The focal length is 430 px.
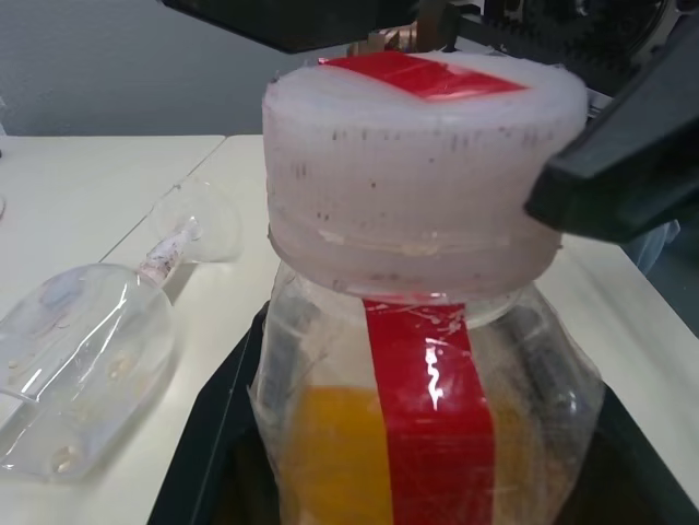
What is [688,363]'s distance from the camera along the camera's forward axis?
22.6 cm

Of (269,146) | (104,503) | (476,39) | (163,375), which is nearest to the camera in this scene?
(269,146)

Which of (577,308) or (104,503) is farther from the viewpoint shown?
(577,308)

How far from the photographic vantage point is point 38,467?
0.186 m

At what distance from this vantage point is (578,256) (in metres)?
0.313

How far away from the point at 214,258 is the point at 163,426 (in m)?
0.149

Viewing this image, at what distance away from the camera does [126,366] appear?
8.85 inches

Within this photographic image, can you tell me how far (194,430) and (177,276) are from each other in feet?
0.885

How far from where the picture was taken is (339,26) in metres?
0.083

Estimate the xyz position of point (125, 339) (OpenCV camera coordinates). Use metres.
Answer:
(-0.117, 0.040, 0.223)

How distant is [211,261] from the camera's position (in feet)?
1.058

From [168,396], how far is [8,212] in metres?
0.339

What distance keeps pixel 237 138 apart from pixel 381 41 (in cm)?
52.0

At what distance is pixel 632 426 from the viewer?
0.204ft

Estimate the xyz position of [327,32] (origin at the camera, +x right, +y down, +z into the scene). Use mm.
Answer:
(-4, -45, 82)

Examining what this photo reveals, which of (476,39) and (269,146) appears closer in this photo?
(269,146)

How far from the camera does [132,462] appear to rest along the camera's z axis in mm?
188
